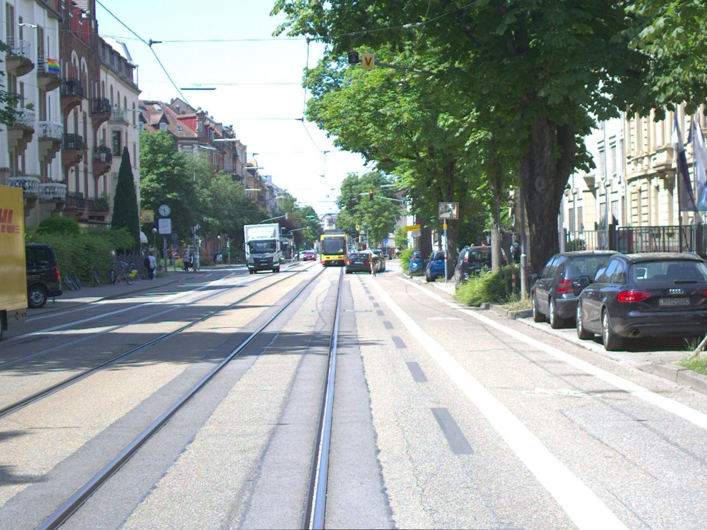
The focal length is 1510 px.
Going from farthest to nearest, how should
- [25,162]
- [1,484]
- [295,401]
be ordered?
[25,162], [295,401], [1,484]

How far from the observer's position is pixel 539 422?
12.9 m

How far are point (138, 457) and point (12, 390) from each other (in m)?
5.59

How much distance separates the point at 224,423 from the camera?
1321 cm

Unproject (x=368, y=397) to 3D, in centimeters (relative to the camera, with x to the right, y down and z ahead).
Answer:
(15, 131, 1505)

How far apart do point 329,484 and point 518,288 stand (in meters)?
32.2

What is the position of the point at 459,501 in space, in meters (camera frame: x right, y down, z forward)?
(0.63, 1.40, 9.03)

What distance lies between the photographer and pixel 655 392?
16.0 m

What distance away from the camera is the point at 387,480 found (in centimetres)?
982

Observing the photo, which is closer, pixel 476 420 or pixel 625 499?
pixel 625 499

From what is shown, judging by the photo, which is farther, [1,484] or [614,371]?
[614,371]

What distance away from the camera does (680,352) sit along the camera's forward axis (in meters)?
21.3

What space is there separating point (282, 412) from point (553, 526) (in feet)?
19.4

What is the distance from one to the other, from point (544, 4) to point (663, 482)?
20.8 metres

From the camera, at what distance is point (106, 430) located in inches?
503

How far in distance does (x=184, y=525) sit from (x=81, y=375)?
10.4 meters

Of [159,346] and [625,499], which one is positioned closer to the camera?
[625,499]

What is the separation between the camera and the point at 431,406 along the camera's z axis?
46.8 feet

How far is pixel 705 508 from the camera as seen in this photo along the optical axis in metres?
8.60

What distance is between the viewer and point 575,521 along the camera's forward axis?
823cm

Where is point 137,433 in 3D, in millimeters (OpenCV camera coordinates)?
(-1767, 1369, 12397)

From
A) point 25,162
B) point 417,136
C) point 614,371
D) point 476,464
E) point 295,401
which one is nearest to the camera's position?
point 476,464

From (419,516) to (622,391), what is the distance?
7823 mm
